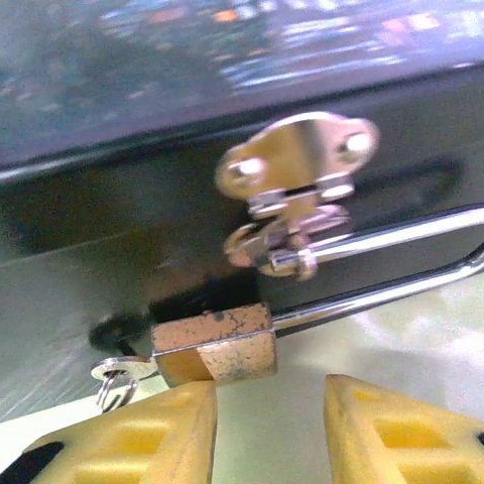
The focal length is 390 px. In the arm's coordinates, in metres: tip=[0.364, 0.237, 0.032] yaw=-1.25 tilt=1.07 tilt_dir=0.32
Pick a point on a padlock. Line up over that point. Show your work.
Padlock: pixel (215, 346)
Where the gripper would land: (271, 416)
Error right in the picture: about -0.012 m
Error up in the picture: about 0.006 m
Picture right, in the arm's axes = (cos(yaw), sin(yaw)) = (cos(-1.25), sin(-1.25)) = (0.315, -0.949)
Picture up, in the arm's axes = (-sin(yaw), cos(yaw)) = (0.949, 0.315)
Move = error right * picture right + error up * picture up = -0.012 * (0.315, -0.949) + 0.006 * (0.949, 0.315) = (0.002, 0.013) m
Target = tip + move = (0.364, 0.237) + (0.002, 0.013) = (0.366, 0.250) m
Distance to move = sqrt(0.002^2 + 0.013^2) = 0.013 m
Already lined up (within 0.02 m)? 0.013 < 0.02, so yes
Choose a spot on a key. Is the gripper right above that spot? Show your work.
Key: pixel (121, 374)
Where the gripper would land: (271, 416)
Error right in the picture: about -0.039 m
Error up in the picture: about 0.007 m
Picture right, in the arm's axes = (cos(yaw), sin(yaw)) = (cos(-1.25), sin(-1.25)) = (0.315, -0.949)
Picture up, in the arm's axes = (-sin(yaw), cos(yaw)) = (0.949, 0.315)
Move = error right * picture right + error up * picture up = -0.039 * (0.315, -0.949) + 0.007 * (0.949, 0.315) = (-0.006, 0.039) m
Target = tip + move = (0.364, 0.237) + (-0.006, 0.039) = (0.358, 0.276) m
Distance to move = sqrt((-0.006)^2 + 0.039^2) = 0.039 m
Lined up (within 0.02 m)? 0.039 >= 0.02, so no
